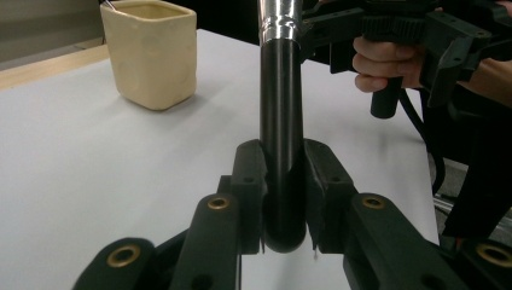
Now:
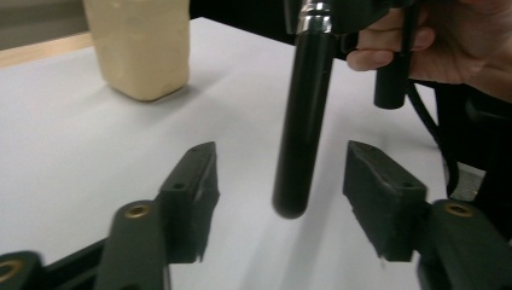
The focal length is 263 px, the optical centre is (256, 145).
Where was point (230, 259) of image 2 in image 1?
hidden
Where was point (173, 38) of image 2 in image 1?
[183, 53]
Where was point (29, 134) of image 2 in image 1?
[59, 143]
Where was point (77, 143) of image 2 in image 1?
[102, 149]
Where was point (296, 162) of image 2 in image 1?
moved
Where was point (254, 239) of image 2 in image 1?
hidden
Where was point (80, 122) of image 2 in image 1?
[102, 131]
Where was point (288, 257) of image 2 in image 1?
hidden
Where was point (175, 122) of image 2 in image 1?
[187, 129]
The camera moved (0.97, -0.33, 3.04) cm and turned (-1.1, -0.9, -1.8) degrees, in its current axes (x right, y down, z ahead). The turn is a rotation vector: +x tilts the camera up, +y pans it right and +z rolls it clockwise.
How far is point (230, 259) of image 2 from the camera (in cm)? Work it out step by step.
In image 1: hidden, so can't triangulate
Depth by eye ~ 17.5 cm
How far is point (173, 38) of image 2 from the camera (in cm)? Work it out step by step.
In image 1: (183, 53)
Lens distortion: small
Without the rotation = (183, 53) rotated by (1.1, 0.9, 1.8) degrees = (190, 45)
Disparity in x = 190 - 173 = 17 px
Pixels from centre = 190 - 256 = -66 px
Depth = (focal length * move right - pixels from centre * move ahead) / disparity = (263 * 0.97 - (-66) * 3.04) / 17 = (255.11 - (-200.64)) / 17 = 455.75 / 17 = 26.8 cm
